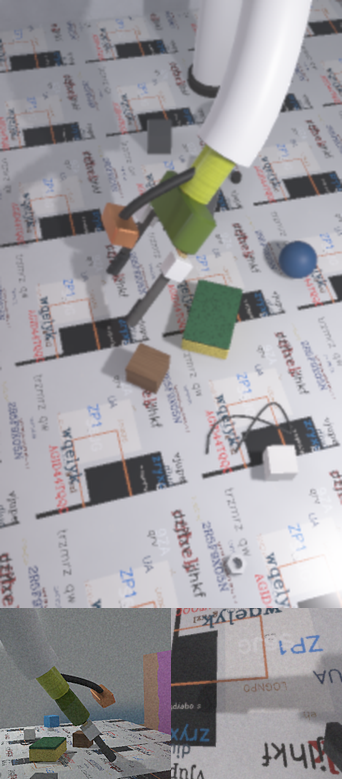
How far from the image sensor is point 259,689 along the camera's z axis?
13.4 centimetres

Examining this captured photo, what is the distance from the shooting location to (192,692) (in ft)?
0.451

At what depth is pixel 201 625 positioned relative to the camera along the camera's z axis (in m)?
0.152

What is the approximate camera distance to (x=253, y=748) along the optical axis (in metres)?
0.126

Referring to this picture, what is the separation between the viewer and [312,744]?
125 millimetres

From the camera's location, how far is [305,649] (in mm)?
139
